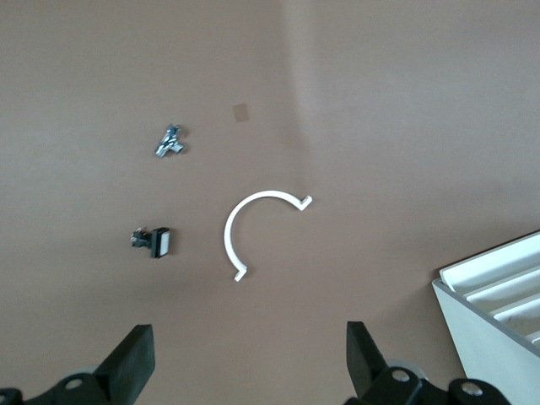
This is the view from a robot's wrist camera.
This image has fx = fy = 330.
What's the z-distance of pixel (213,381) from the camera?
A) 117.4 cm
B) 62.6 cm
B
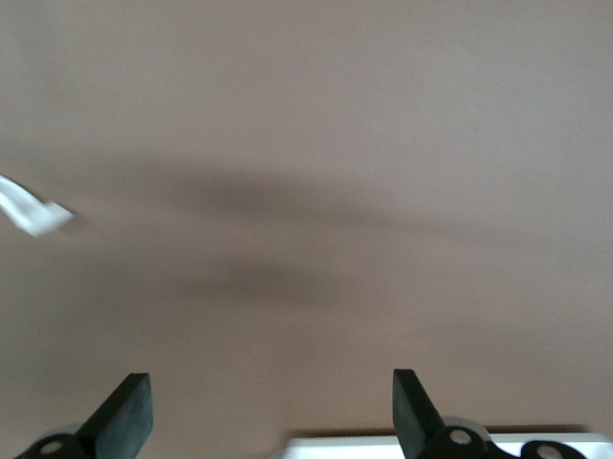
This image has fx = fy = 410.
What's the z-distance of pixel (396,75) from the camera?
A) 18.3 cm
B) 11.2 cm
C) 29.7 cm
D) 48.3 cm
C
